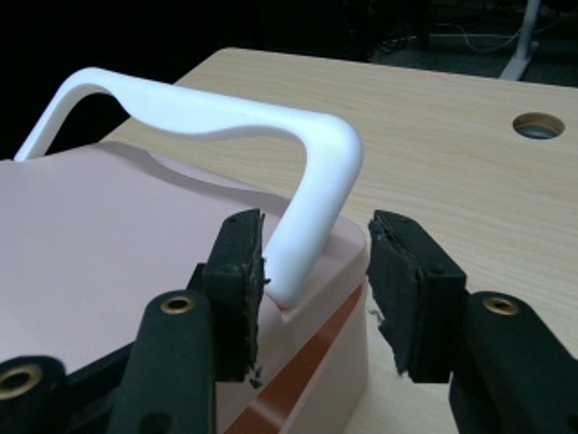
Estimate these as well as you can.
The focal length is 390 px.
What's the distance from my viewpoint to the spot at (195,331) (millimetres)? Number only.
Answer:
63
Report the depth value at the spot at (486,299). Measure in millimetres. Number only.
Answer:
72
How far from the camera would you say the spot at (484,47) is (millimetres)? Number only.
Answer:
1722
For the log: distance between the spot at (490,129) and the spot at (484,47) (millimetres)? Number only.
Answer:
1560
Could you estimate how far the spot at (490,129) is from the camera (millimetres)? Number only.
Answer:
447
